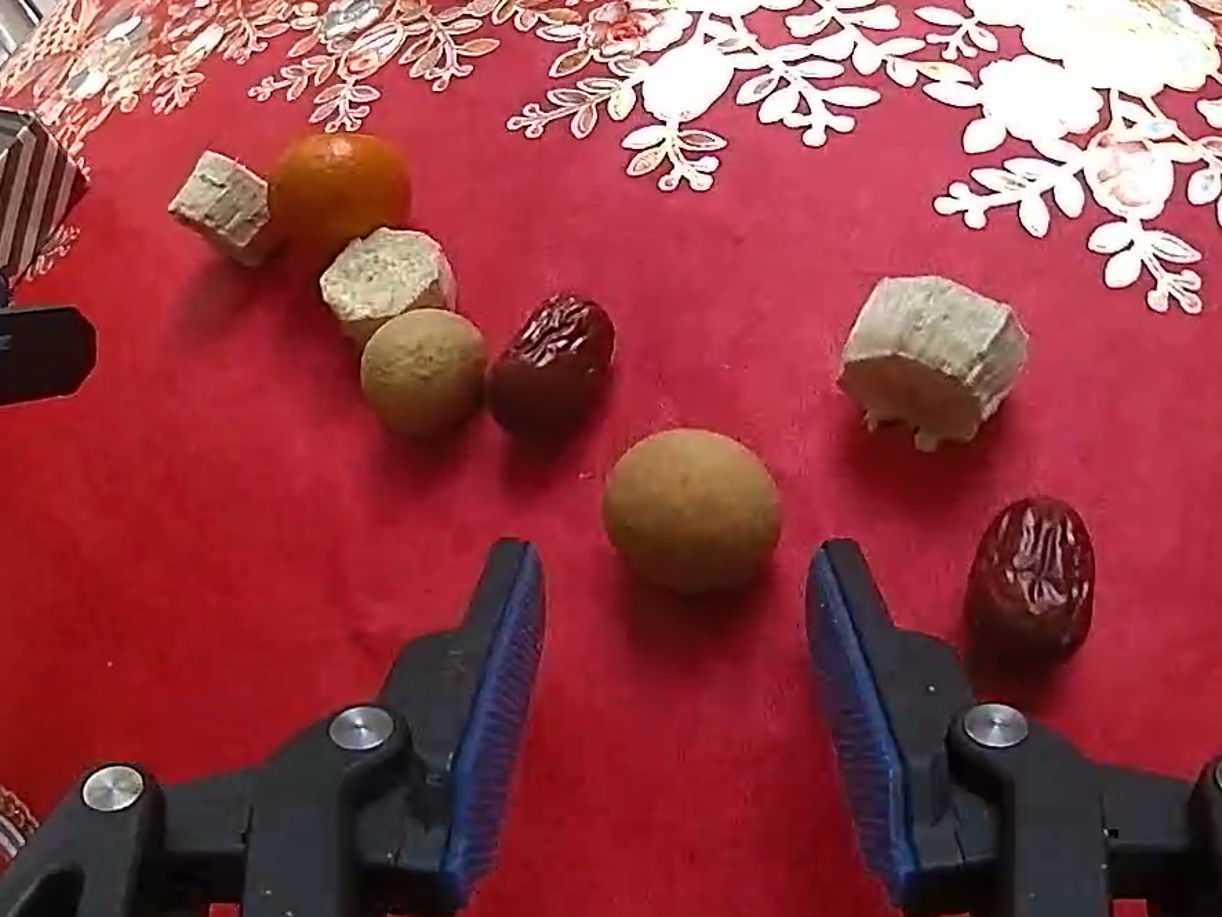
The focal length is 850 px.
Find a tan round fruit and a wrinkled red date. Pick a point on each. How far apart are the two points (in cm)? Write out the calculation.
Tan round fruit: at (688, 513), depth ≈ 12.6 cm
Wrinkled red date: at (1033, 581), depth ≈ 11.2 cm
Gap in the image plane ≈ 5.1 cm
Depth gap = 12.6 - 11.2 = 1.4 cm
Distance = sqrt(gap in the image plane^2 + depth gap^2) = sqrt(5.1^2 + 1.4^2) = 5.3 cm
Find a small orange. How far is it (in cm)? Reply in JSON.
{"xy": [335, 189], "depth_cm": 17.6}
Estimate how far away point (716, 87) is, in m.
0.201
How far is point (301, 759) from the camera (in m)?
0.070
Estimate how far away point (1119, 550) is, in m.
0.127
